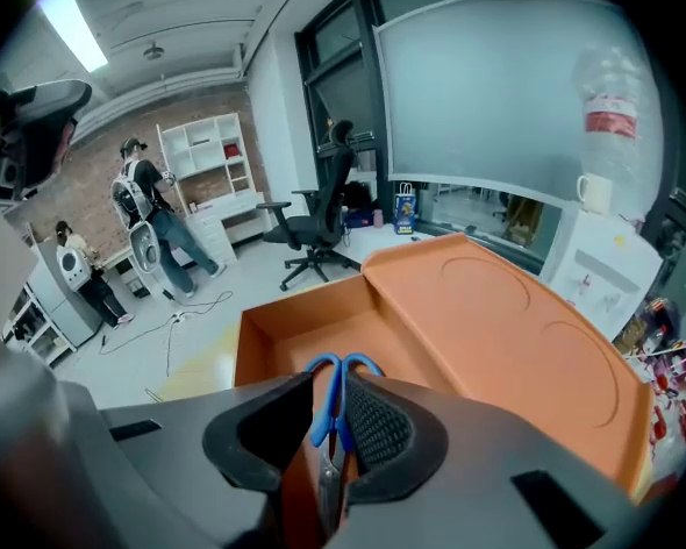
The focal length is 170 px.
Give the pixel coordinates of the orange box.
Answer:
[266,335]

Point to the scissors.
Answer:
(331, 398)

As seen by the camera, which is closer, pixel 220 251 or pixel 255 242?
pixel 220 251

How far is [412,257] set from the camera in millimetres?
165

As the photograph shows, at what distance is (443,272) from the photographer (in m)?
0.142

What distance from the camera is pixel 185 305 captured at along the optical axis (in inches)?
54.85

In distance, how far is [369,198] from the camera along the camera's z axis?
1.706 metres

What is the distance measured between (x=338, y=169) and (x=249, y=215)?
6.922 feet

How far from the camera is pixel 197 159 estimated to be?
1640 millimetres

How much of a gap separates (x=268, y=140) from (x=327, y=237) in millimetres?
1844

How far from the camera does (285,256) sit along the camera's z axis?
2004 mm

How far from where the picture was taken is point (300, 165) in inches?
67.70

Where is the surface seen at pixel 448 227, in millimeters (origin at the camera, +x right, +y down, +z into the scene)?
(807, -368, 1243)

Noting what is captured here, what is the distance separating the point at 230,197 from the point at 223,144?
2.408ft

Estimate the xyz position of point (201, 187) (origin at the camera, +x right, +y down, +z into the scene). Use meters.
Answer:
(-1.913, -1.234, 1.891)

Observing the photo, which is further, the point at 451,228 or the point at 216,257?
the point at 216,257

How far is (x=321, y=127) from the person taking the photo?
5.238ft

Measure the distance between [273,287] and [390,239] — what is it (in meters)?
1.063
